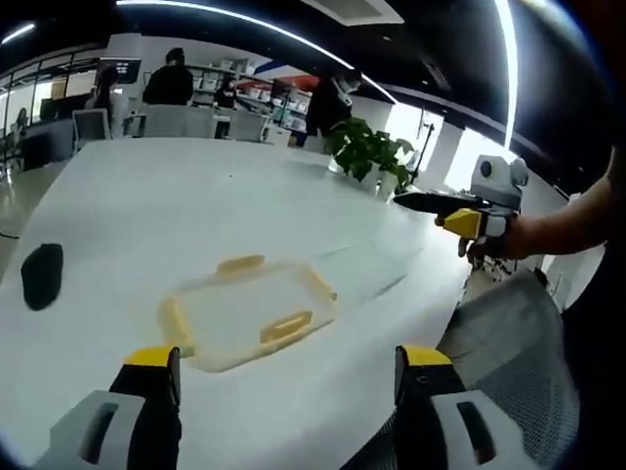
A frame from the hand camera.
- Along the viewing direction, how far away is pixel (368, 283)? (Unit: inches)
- 13.8 in
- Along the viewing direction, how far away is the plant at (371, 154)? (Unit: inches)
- 32.2 in
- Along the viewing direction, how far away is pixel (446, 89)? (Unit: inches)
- 149.8 in
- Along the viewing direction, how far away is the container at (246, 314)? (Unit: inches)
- 8.8 in
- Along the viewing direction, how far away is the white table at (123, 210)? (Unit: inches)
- 11.4 in
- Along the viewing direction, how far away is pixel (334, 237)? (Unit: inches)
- 17.6 in
